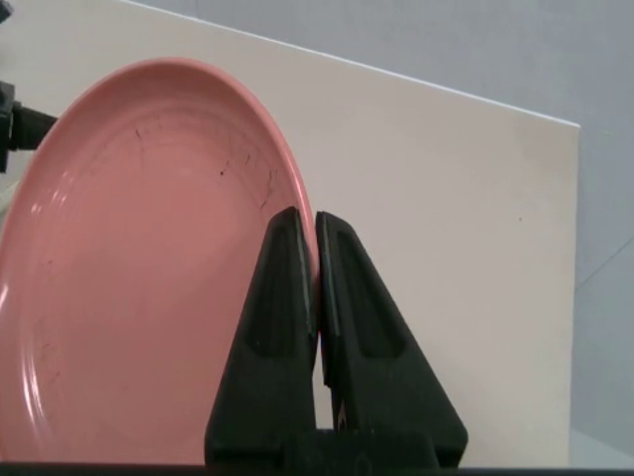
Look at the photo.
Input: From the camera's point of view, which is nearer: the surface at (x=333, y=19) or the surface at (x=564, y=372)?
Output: The surface at (x=564, y=372).
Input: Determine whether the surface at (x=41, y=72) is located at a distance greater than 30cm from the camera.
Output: Yes.
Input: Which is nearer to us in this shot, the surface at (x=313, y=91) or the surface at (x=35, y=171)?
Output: The surface at (x=35, y=171).
